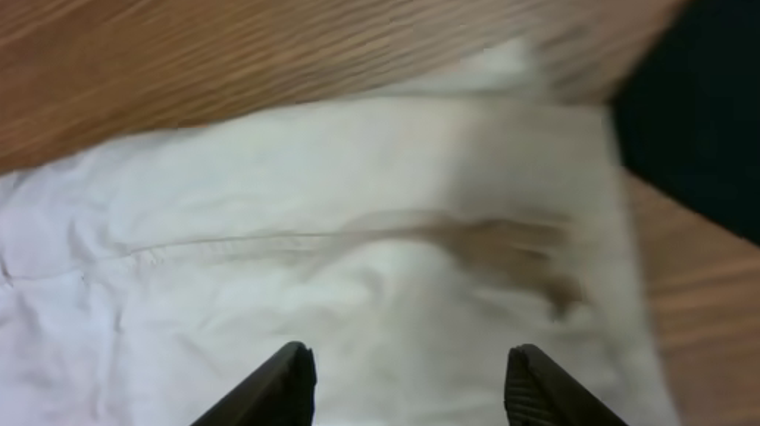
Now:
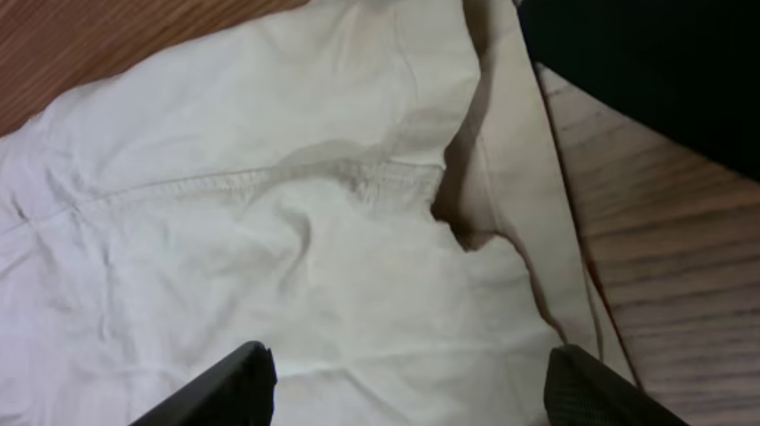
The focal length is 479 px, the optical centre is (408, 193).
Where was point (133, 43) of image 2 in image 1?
[182, 95]
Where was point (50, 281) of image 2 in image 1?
[28, 350]
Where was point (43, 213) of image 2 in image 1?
[46, 271]
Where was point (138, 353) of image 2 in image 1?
out of view
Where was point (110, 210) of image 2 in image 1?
[138, 269]
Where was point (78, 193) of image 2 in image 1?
[101, 249]
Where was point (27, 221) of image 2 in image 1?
[10, 280]
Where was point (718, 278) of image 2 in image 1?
[736, 326]
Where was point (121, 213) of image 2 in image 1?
[151, 272]
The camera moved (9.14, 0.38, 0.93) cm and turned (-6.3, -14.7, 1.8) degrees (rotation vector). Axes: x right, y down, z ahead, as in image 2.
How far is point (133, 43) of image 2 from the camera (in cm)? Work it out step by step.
In image 1: (182, 95)
Lens distortion: small
Without the rotation = (182, 95) rotated by (6.3, 14.7, -1.8) degrees = (311, 54)
Disparity in x = 311 - 133 = 178 px
Pixels from centre = 311 - 408 = -97 px
Depth = (focal length * move right - pixels from centre * move ahead) / disparity = (479 * 9.14 - (-97) * 0.93) / 178 = (4378.06 - (-90.21)) / 178 = 4468.27 / 178 = 25.1 cm
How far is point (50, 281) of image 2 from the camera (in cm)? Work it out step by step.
In image 1: (28, 350)
Lens distortion: small
Without the rotation = (28, 350) rotated by (6.3, 14.7, -1.8) degrees = (208, 284)
Disparity in x = 208 - 50 = 158 px
Pixels from centre = 208 - 408 = -200 px
Depth = (focal length * move right - pixels from centre * move ahead) / disparity = (479 * 9.14 - (-200) * 0.93) / 158 = (4378.06 - (-186)) / 158 = 4564.06 / 158 = 28.9 cm
